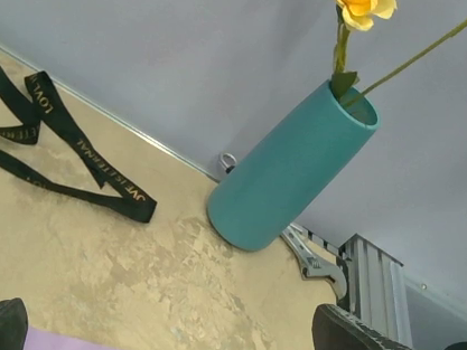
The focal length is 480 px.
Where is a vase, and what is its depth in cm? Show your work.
Pixel: (292, 163)
Edges: (221, 236), (354, 103)
Apparent size = √((354 - 221)² + (236 - 103)²) = 188 px
Real size ≈ 21.0 cm
Depth = focal length × real size / apparent size = 480 × 21.0 / 188 = 53.6 cm
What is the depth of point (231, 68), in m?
0.608
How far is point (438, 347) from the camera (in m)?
0.693
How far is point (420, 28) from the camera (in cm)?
53.1
